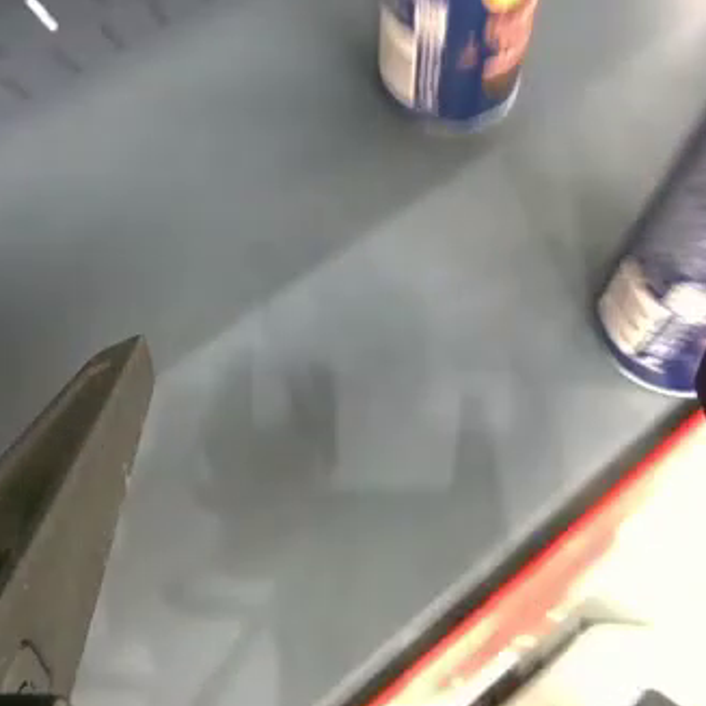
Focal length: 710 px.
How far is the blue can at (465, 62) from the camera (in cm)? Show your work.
Physical size: about 6.1 cm
Endpoints: (378, 62), (521, 62)
Apparent size = 521 - 378 = 143 px
Depth = focal length * physical size / apparent size = 710 * 6.1 / 143 = 30.3 cm
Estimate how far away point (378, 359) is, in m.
0.288
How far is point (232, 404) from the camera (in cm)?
28.0
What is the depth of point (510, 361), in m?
0.288
